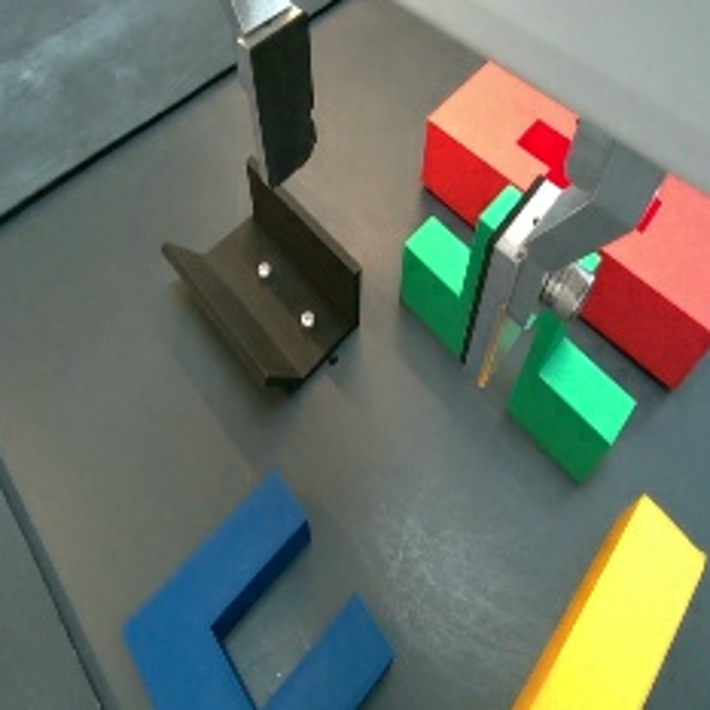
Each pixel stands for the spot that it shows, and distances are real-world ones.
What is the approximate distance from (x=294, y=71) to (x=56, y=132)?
36.9 centimetres

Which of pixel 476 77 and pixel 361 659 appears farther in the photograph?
pixel 476 77

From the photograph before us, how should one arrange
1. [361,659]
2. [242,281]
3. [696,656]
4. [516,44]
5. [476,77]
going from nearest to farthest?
[516,44] < [361,659] < [696,656] < [242,281] < [476,77]

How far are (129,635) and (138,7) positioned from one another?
1.366 ft

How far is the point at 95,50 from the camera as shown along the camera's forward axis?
1.389 feet

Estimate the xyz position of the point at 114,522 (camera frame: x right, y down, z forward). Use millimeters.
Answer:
(-150, 78, 294)

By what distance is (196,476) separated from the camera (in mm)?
308

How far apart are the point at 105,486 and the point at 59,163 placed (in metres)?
0.240

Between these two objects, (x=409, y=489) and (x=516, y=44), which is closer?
(x=516, y=44)

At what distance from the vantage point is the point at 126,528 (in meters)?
0.293

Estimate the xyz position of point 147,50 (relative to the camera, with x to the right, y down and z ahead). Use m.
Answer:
(-0.198, -0.218, 0.444)

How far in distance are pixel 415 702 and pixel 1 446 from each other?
11.47 inches

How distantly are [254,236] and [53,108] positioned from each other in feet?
0.672

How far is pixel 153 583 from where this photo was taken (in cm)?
28.0

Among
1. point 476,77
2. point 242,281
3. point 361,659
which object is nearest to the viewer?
point 361,659

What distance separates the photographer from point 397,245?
15.45 inches

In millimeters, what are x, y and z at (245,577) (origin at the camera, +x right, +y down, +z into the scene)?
(-58, 89, 253)

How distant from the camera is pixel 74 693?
0.244m

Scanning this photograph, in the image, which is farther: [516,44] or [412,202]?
[412,202]

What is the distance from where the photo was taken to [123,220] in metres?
0.401

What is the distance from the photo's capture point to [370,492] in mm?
305

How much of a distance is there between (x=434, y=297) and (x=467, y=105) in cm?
13.6

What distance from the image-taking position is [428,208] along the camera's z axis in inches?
16.14
